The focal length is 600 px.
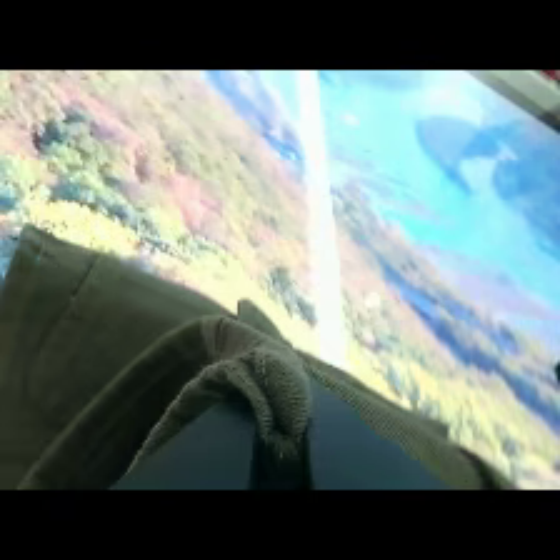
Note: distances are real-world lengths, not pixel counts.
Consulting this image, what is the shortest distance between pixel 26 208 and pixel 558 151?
0.858 metres

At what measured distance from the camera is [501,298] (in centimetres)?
66.1

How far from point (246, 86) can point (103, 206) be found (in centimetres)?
21.4

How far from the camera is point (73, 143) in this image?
0.410m

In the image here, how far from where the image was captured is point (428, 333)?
1.823ft

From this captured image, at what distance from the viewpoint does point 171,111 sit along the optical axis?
47.8 centimetres

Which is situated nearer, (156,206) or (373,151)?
(156,206)

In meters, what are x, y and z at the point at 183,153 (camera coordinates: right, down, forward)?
(-0.060, -0.106, 0.467)

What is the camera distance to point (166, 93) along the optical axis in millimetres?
482

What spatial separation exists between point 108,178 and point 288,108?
0.738ft

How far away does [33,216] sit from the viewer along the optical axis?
0.368 meters

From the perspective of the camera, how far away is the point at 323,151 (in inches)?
22.67

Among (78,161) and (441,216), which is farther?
(441,216)

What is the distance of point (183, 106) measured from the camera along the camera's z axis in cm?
48.8

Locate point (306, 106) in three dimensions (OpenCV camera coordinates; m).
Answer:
(0.044, -0.180, 0.588)

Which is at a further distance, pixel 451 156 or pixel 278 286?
pixel 451 156

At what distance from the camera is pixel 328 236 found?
52.8 centimetres

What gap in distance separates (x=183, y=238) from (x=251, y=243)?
0.201 feet

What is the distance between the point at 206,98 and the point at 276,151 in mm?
76

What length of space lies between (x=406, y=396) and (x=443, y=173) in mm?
313

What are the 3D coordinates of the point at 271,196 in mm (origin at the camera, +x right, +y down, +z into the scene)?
(8, -79, 506)
